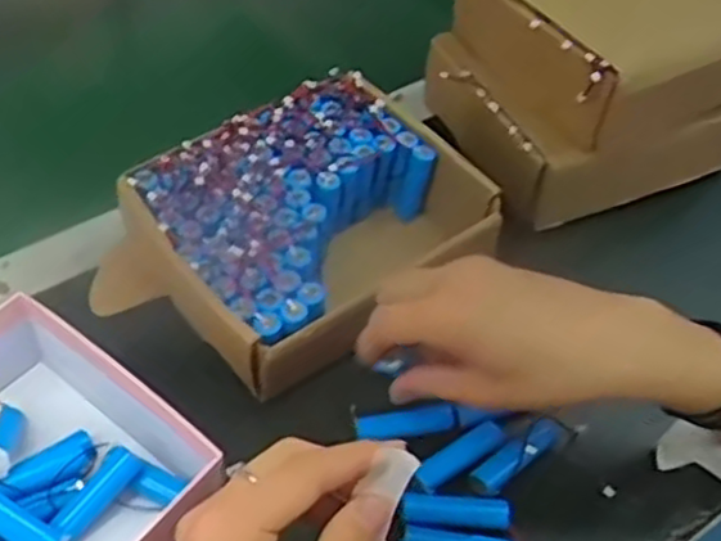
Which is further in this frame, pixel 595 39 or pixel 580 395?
pixel 595 39

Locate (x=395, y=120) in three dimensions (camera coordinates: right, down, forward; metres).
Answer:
(0.020, -0.088, 0.513)

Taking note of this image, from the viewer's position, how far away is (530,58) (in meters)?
0.495

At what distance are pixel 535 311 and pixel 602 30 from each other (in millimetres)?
249

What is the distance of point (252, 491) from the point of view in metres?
0.315

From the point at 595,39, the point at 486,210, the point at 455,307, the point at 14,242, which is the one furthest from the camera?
the point at 14,242

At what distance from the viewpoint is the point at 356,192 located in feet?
1.701

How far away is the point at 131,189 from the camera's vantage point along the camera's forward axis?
464 millimetres

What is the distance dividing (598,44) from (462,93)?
0.093 meters

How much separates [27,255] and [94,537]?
0.615ft

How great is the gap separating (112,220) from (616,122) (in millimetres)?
287

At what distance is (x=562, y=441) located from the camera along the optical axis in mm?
428

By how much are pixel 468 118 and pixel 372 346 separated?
217mm

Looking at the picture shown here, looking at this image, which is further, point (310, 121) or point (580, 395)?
point (310, 121)

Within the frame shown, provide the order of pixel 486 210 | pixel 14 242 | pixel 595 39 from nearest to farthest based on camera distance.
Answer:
pixel 486 210
pixel 595 39
pixel 14 242

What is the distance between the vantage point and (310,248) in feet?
1.479

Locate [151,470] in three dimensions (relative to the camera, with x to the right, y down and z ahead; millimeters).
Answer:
(-98, 94, 411)

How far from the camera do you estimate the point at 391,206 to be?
0.522 meters

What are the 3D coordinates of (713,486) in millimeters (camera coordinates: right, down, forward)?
(172, 105, 433)

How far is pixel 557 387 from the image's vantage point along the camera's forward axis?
0.369 meters

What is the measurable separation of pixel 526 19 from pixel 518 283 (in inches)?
7.58

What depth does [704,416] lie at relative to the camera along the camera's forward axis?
38.0cm

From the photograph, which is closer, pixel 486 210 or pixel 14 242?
pixel 486 210
